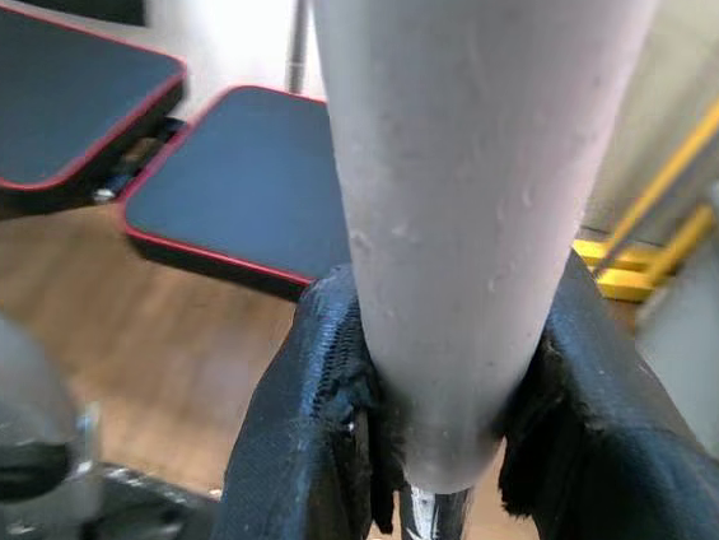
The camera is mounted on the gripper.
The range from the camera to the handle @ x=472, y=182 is 5.4 cm.
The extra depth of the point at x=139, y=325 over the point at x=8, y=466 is 51.4 cm.
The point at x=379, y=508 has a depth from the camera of 7.6 cm.
